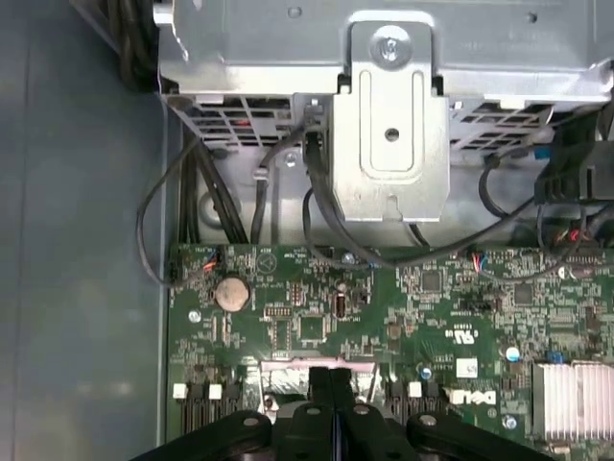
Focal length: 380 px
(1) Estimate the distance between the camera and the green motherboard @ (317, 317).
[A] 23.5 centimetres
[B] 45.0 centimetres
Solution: A
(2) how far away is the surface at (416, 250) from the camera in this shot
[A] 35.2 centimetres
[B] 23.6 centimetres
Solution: B
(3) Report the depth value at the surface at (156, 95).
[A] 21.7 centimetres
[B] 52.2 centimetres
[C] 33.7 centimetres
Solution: A
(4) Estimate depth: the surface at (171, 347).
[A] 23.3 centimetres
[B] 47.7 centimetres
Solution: A
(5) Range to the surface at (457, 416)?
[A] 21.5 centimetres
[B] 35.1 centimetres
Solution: A
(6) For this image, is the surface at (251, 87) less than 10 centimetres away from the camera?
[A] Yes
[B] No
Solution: B
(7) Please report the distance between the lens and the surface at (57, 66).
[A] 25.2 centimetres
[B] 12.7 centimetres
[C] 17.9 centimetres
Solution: B
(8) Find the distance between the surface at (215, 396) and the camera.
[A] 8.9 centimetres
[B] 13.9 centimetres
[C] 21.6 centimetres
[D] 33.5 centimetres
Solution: C
